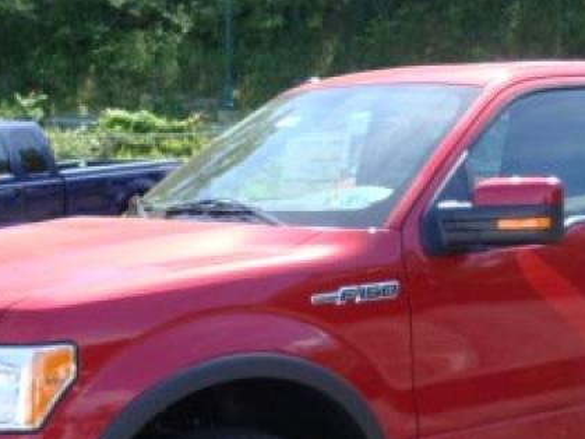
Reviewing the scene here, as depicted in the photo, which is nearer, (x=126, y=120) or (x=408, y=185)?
(x=408, y=185)

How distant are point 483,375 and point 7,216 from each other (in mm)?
10151

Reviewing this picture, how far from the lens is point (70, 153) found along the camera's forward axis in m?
27.7

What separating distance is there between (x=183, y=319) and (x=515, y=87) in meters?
1.66

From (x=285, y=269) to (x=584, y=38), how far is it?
35.2 metres

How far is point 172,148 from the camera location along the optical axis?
95.8ft

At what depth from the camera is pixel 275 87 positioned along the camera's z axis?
1568 inches

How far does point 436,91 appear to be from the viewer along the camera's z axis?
17.2 ft

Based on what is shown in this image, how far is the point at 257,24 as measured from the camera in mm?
41551

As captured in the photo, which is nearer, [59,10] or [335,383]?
[335,383]

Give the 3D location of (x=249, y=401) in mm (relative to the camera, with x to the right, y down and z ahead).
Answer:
(-137, 574, 4587)

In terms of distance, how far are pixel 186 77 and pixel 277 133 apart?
36126mm

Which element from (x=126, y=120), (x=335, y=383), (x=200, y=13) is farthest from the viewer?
(x=200, y=13)

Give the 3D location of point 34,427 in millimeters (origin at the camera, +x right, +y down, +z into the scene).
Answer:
(-695, 560, 3962)

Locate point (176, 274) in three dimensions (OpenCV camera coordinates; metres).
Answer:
(-0.34, 0.16, 4.28)

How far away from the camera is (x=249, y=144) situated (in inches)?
221

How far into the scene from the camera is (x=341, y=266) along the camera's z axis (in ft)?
14.7

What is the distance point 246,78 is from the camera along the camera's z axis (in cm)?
4058

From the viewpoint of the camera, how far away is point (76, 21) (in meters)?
43.7

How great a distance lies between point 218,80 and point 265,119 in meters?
35.4

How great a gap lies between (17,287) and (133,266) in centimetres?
35

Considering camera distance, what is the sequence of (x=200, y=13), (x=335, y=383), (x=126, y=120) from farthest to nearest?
1. (x=200, y=13)
2. (x=126, y=120)
3. (x=335, y=383)

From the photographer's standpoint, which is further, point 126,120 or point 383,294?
point 126,120
